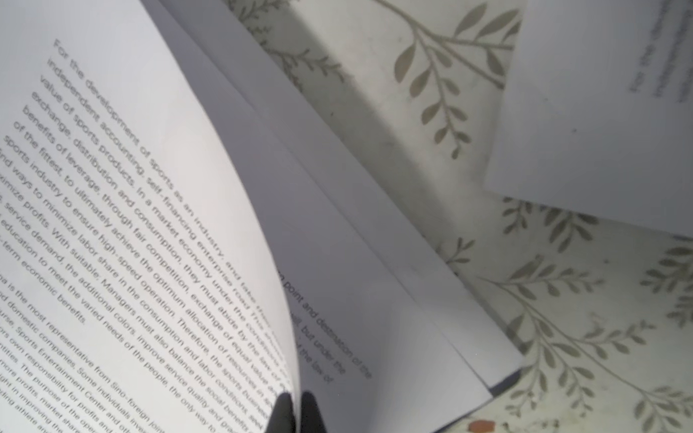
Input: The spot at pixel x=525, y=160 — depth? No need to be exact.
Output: 11cm.
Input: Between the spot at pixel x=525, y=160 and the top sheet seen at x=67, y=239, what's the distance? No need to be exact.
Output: 16cm.
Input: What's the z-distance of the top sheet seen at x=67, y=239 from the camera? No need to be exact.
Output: 11cm.
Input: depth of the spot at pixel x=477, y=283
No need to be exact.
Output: 12cm.
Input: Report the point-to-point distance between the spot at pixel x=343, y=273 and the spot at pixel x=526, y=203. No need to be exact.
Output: 6cm.
